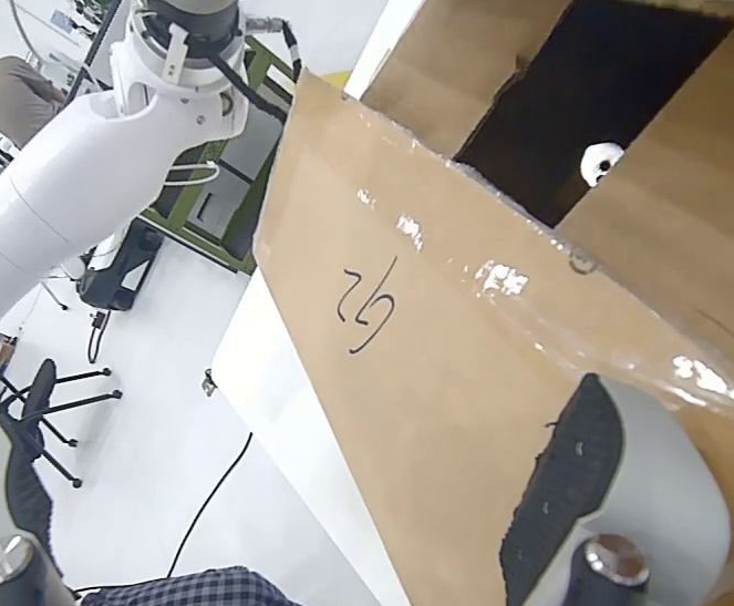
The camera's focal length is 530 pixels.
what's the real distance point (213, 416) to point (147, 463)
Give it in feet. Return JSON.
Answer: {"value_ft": 1.7}
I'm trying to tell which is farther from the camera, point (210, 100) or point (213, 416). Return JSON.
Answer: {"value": "point (213, 416)"}
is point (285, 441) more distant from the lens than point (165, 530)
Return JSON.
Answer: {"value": false}
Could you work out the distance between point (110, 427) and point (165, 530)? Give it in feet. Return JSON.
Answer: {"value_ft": 3.6}
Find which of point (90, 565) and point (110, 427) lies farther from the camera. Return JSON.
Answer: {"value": "point (110, 427)"}
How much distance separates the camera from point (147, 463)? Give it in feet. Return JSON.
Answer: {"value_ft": 7.2}
